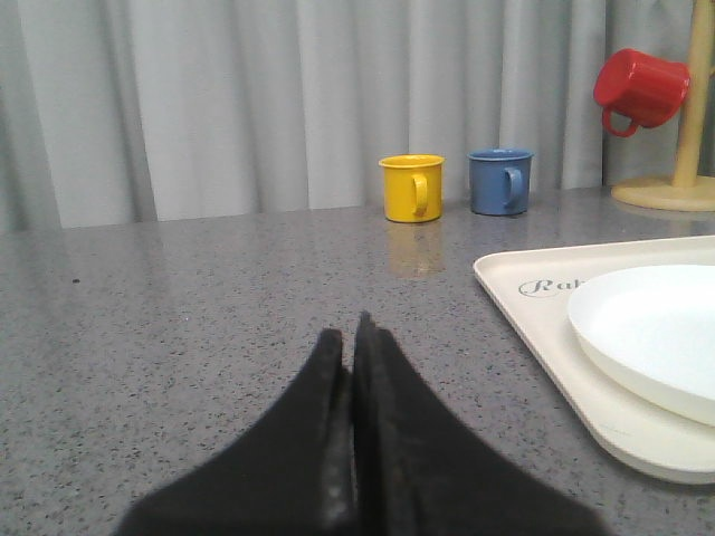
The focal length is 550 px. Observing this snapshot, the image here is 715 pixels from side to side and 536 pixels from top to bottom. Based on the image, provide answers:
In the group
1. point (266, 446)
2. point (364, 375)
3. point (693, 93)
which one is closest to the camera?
point (266, 446)

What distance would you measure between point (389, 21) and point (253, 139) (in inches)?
8.85

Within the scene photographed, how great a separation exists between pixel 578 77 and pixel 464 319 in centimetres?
47.2

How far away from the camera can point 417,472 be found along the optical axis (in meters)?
0.065

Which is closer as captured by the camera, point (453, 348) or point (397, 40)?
point (453, 348)

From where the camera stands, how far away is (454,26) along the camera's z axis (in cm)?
68.0

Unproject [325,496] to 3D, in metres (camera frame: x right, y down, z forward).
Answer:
(-0.004, 0.028, 0.061)

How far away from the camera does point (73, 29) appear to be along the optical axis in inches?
25.19

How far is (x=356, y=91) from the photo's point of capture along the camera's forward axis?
0.694 metres

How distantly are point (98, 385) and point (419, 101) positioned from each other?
51.2cm

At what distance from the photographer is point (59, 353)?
0.377 m

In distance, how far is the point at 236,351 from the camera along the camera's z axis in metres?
0.359

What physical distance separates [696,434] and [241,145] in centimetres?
58.1

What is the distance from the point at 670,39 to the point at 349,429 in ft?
2.582

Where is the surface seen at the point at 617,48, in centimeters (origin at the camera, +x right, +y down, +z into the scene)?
(33.4, -25.1, 71.2)

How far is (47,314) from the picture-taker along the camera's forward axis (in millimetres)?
446

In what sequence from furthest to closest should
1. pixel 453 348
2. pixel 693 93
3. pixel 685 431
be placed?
pixel 693 93 → pixel 453 348 → pixel 685 431

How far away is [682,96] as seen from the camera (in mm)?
596

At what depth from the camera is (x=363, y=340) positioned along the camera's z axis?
0.117 meters

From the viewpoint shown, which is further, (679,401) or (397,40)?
(397,40)

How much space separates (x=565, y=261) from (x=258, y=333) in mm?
266

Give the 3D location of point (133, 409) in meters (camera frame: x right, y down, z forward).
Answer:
(-0.124, 0.092, 0.304)
